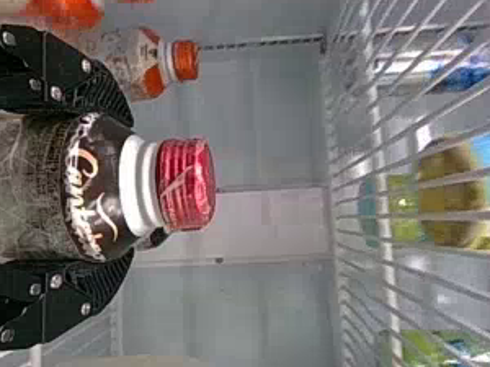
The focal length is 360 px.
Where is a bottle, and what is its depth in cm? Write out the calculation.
Pixel: (69, 190)
Endpoints: (83, 116), (83, 258)
Span in pixels = 258 - 116 = 142 px
Real span ~ 5.6 cm
Distance from the camera = focal length * real span / span in pixels = 360 * 5.6 / 142 = 14.2 cm
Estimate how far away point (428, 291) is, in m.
0.459
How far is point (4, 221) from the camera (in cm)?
14.0
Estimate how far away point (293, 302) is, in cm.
45.2
